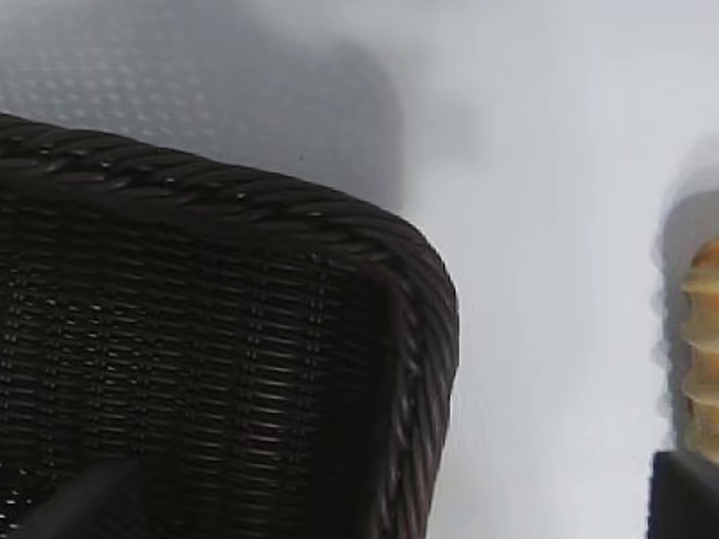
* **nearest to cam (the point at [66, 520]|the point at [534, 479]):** point at [66, 520]
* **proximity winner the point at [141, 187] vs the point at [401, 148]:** point at [141, 187]
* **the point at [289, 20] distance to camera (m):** 0.352
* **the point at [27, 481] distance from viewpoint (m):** 0.378
